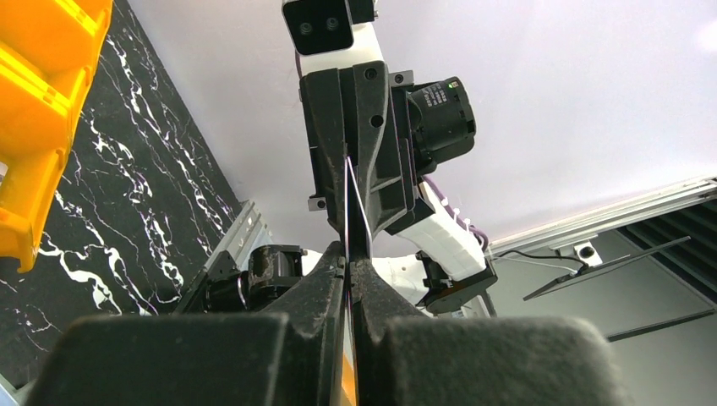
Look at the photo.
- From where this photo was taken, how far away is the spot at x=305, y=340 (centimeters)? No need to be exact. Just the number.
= 4
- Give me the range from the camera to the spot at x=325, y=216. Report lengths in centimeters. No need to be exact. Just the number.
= 79
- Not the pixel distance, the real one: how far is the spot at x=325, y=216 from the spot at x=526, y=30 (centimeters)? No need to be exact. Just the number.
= 51
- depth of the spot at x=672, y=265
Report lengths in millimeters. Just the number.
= 2913
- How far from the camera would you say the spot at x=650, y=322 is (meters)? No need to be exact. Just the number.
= 2.67
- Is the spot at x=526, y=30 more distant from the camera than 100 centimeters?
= no
